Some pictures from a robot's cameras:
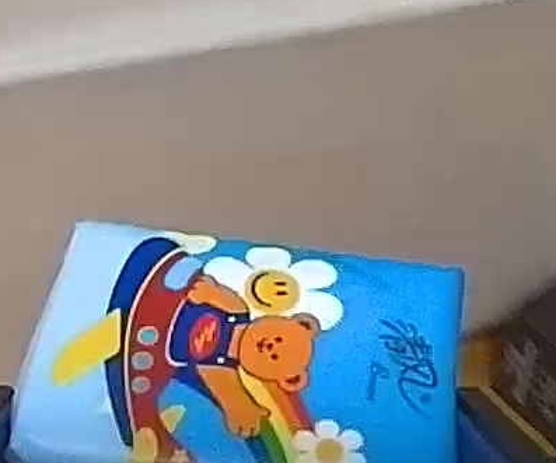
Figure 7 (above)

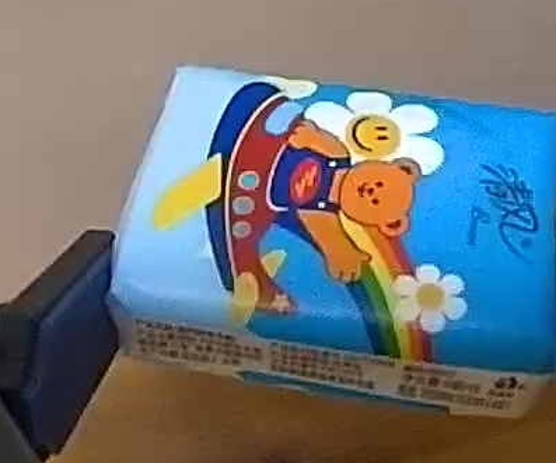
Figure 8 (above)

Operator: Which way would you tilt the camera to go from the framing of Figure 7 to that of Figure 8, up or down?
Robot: Down
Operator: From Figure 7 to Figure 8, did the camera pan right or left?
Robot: Left
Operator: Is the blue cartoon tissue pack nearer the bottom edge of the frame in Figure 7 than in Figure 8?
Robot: Yes
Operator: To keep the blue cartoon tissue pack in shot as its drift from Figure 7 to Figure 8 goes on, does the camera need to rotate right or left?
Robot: Right
